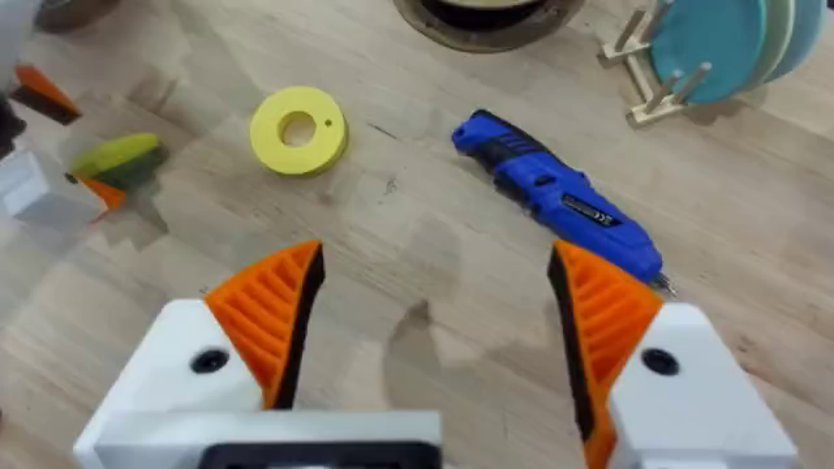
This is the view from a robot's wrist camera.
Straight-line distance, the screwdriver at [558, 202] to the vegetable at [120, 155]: 389 millimetres.
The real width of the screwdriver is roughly 54 millimetres.
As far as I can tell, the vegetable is 432 millimetres from the camera.
